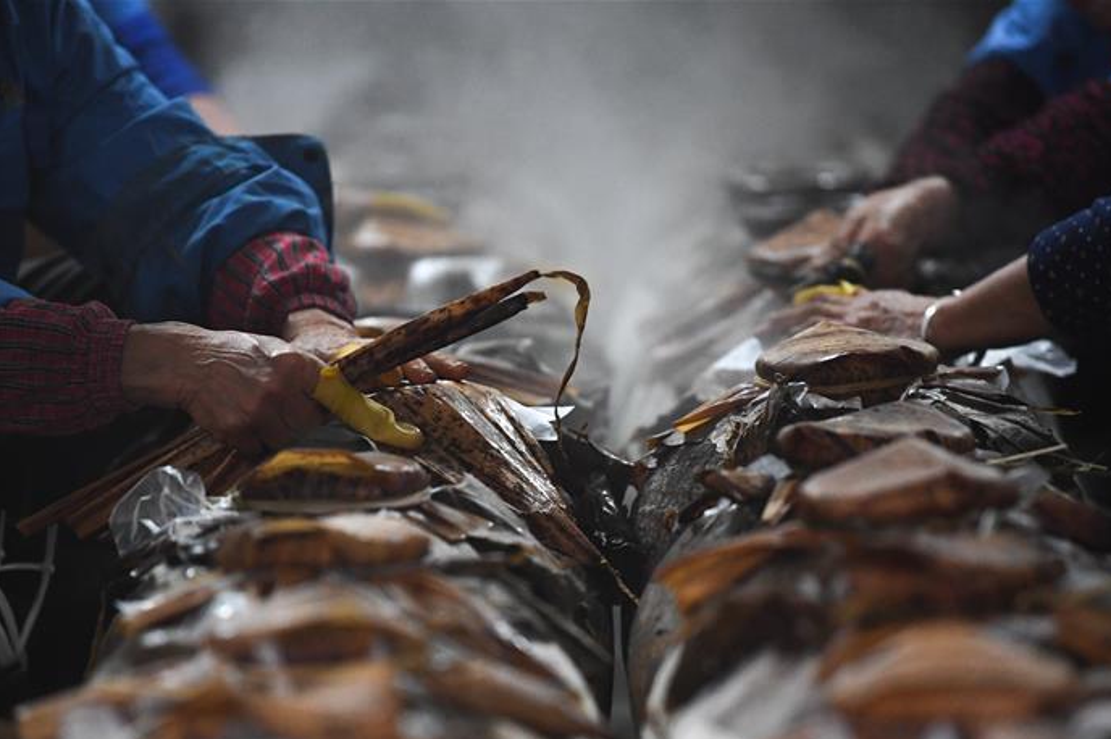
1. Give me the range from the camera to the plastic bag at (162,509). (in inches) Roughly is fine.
roughly 56 in
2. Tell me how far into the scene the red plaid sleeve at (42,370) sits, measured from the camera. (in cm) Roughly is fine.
roughly 149 cm
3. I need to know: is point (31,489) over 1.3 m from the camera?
yes
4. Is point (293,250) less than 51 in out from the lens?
no
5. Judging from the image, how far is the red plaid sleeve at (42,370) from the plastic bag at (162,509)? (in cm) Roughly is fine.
roughly 16 cm
